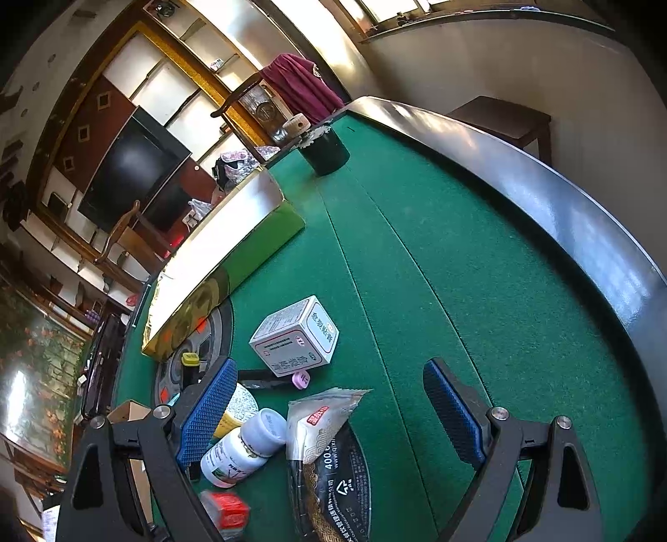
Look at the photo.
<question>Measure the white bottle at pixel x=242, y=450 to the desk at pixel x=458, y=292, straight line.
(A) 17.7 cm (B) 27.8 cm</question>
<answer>A</answer>
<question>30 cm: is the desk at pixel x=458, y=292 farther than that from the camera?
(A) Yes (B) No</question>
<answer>B</answer>
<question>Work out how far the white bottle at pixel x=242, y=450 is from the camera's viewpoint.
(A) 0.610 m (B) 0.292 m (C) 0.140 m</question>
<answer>C</answer>
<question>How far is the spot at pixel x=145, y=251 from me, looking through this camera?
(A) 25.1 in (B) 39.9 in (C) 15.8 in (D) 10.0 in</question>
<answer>B</answer>
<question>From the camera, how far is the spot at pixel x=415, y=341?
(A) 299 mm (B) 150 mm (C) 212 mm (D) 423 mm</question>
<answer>B</answer>
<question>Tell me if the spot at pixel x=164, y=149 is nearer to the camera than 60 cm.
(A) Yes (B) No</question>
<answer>B</answer>
